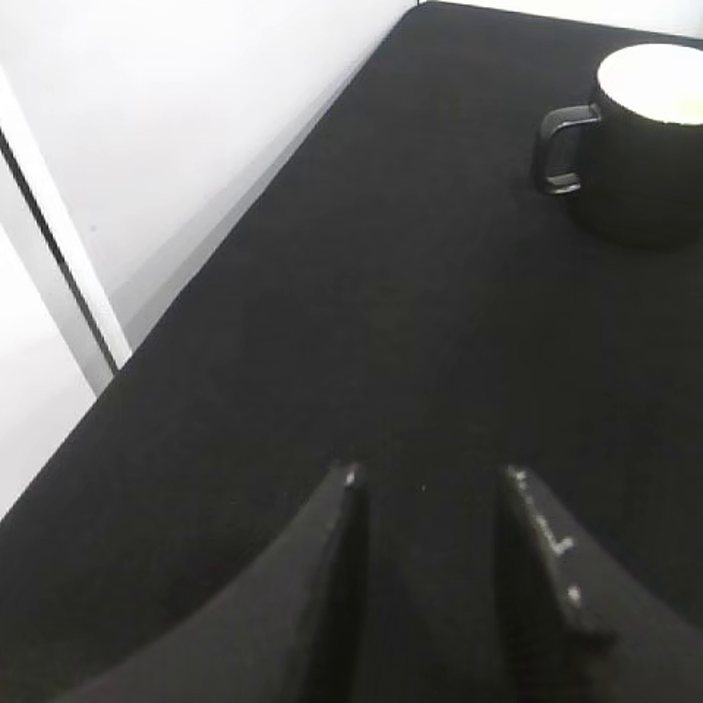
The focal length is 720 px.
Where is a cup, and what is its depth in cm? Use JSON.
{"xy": [643, 182], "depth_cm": 40.2}
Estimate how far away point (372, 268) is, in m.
0.40
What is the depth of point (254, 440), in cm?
32.5
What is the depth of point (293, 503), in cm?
30.3
